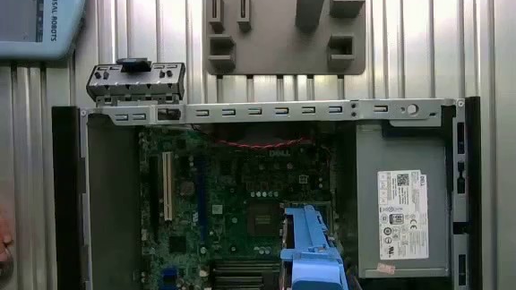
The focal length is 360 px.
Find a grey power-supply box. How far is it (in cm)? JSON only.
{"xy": [403, 201], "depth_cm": 30.6}
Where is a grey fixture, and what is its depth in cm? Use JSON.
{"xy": [287, 12], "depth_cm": 45.3}
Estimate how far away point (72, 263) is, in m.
0.297
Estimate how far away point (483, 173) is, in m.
0.458
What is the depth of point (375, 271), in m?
0.307
